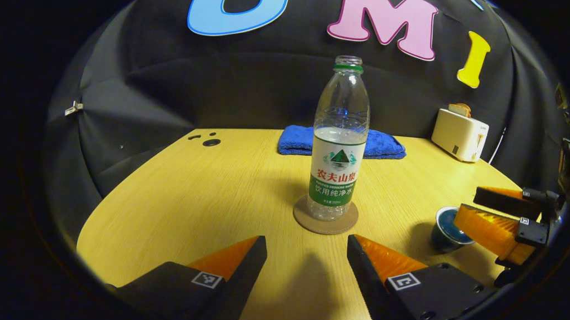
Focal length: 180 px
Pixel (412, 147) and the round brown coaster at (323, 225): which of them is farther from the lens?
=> pixel (412, 147)
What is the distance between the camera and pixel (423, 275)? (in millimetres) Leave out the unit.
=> 54
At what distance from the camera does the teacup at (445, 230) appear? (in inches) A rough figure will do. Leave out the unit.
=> 5
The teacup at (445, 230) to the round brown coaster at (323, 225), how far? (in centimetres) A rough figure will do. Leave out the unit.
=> 16
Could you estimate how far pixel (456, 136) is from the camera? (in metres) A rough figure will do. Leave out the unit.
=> 0.39
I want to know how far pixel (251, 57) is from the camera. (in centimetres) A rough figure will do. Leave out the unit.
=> 41
